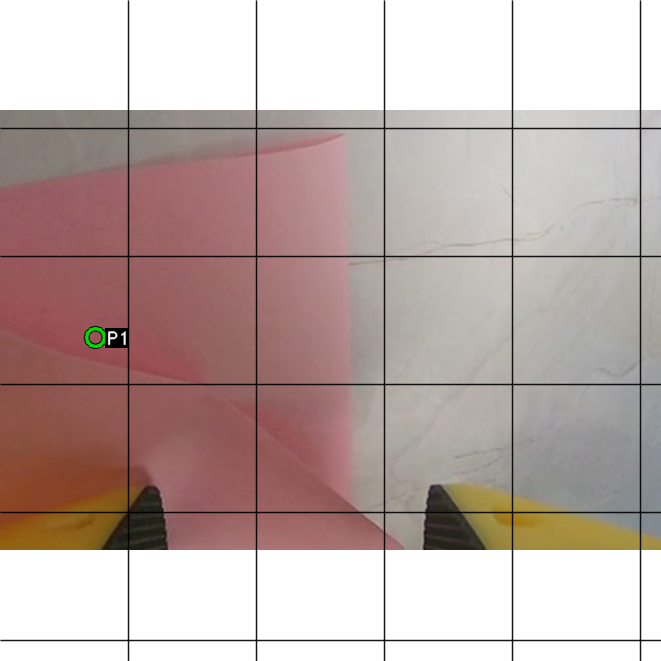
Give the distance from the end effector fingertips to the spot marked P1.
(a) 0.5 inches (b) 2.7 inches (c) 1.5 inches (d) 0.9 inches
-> (c)
